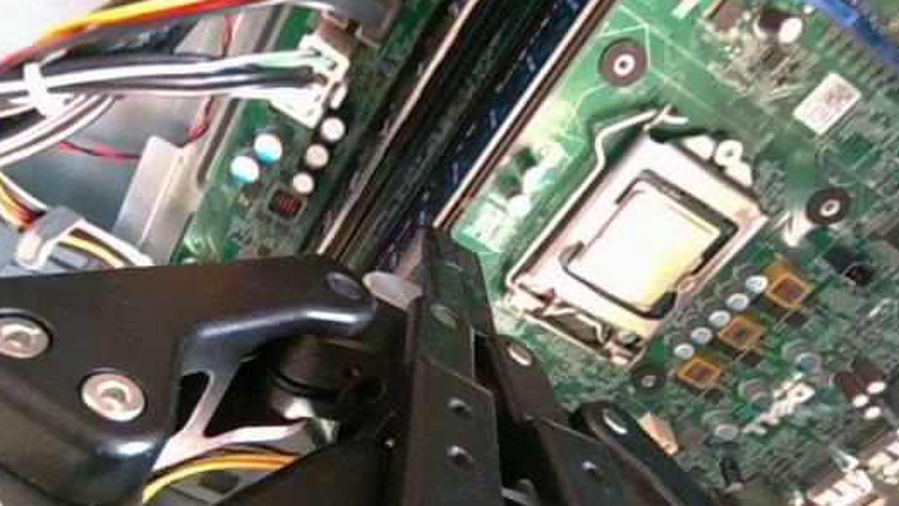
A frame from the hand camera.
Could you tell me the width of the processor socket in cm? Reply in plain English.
Measured across, the processor socket comes to 6.6 cm.

